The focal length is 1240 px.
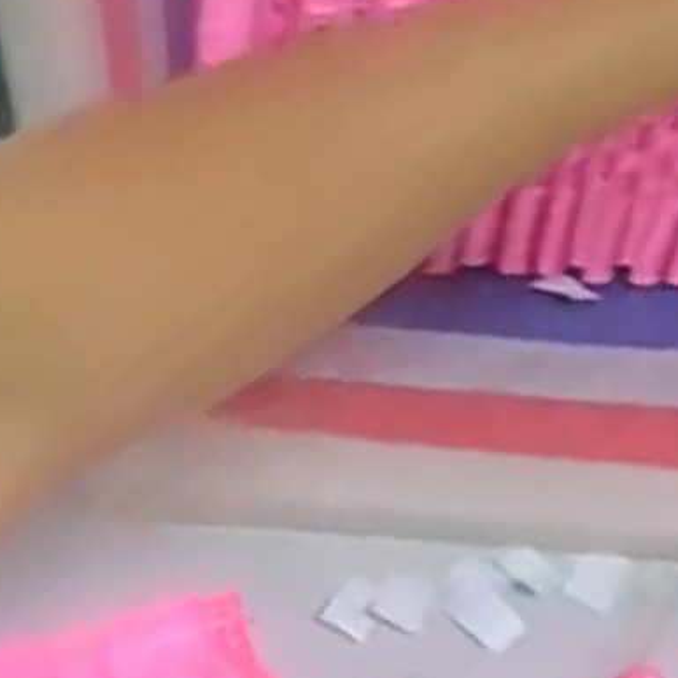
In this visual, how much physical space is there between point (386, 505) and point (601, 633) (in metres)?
0.101

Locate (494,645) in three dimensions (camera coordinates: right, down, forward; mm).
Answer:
(61, 121, 492)

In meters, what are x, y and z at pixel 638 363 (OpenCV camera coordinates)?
(0.138, 0.012, 0.591)

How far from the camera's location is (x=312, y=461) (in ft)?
1.734

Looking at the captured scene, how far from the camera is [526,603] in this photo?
50.3 centimetres

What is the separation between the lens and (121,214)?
0.274 m

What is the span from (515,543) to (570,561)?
0.90 inches

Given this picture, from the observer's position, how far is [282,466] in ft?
1.717

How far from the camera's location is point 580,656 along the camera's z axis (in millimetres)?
482

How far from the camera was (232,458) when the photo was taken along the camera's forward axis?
0.518 metres

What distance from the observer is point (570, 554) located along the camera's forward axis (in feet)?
1.699

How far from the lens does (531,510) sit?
20.89 inches

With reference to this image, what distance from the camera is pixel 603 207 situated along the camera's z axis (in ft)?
1.964

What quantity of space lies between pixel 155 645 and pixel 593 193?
0.961 feet

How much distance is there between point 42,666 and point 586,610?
0.214m

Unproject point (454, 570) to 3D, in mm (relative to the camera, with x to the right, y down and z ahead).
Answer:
(47, 96, 513)
